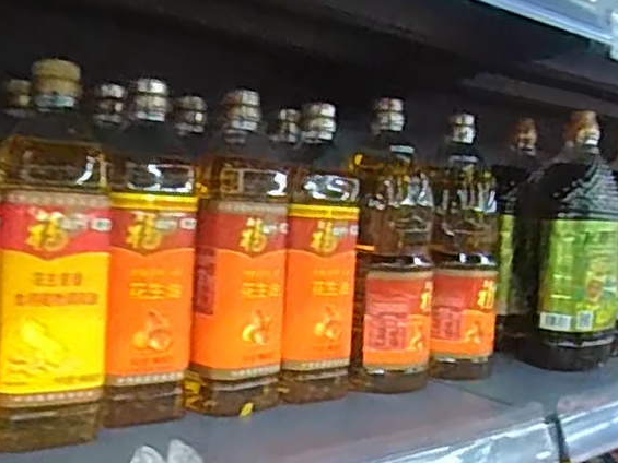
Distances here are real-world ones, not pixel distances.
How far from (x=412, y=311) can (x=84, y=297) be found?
1.009 ft

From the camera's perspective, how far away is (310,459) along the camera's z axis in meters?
0.570

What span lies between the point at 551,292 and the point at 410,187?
0.240 m

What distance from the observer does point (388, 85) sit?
0.856m

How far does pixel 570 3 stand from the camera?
0.584 meters

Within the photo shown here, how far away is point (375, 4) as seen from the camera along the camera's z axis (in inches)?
32.50

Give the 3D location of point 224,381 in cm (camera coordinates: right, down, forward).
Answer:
(-6.7, 11.9, 58.4)

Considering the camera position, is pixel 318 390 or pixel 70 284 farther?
pixel 318 390

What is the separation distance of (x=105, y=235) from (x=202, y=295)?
0.104 m

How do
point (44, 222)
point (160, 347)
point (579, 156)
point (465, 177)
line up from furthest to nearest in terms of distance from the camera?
point (579, 156)
point (465, 177)
point (160, 347)
point (44, 222)

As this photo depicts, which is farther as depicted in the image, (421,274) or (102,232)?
(421,274)

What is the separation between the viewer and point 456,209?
754 millimetres

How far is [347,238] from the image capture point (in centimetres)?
63.8

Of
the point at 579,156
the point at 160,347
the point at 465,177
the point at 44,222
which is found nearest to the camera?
the point at 44,222

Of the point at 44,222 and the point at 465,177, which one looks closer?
the point at 44,222

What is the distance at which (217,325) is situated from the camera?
0.575 meters

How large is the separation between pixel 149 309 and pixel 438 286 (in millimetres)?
323

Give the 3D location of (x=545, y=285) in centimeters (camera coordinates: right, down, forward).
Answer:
(26.3, 6.0, 81.2)

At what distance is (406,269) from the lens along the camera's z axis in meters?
0.690

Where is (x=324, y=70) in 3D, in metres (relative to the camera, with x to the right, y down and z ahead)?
(0.019, -0.194, 0.885)

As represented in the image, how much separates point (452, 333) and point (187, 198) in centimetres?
32.3

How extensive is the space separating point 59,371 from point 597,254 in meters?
0.582

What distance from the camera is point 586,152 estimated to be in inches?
33.30
